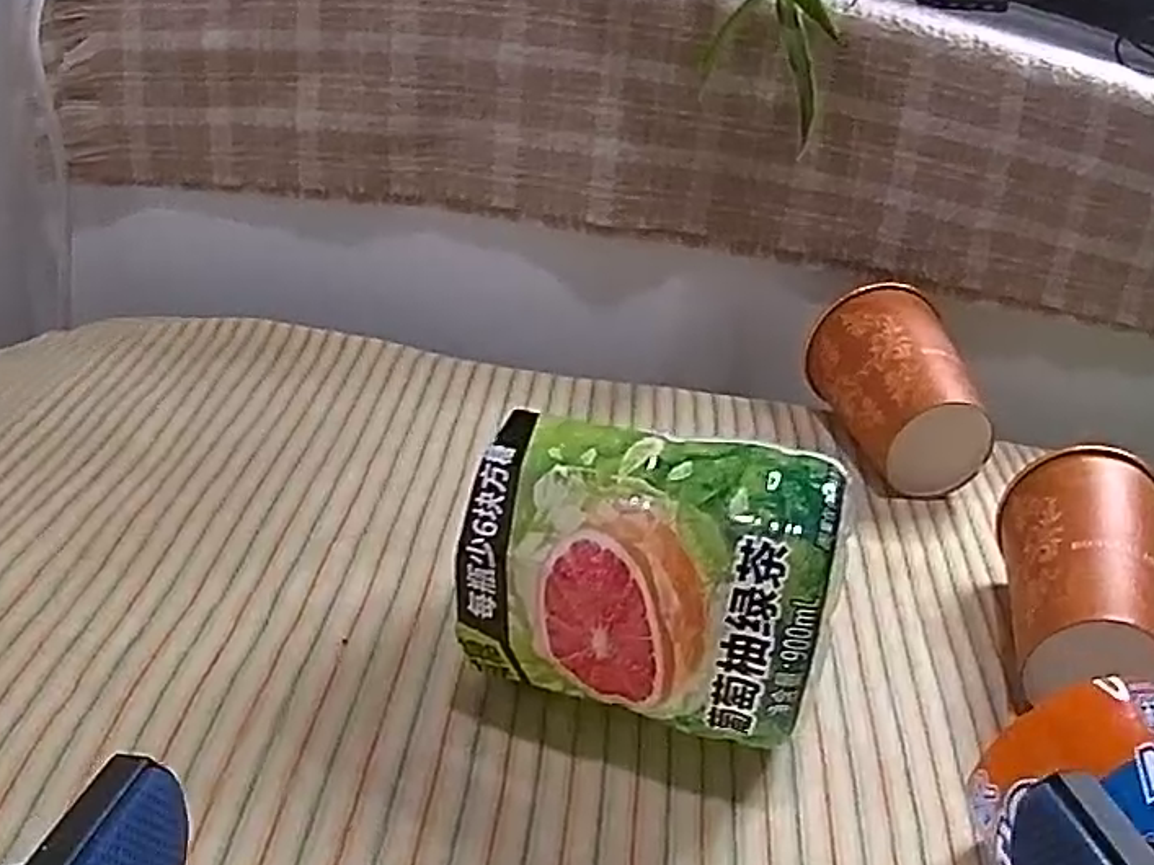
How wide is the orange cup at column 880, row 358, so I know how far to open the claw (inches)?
about 2.4 in

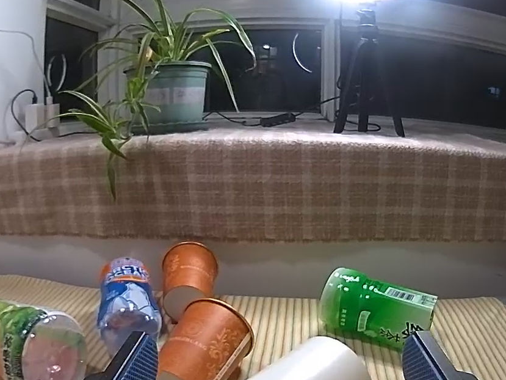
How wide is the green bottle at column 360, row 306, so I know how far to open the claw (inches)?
about 2.4 in

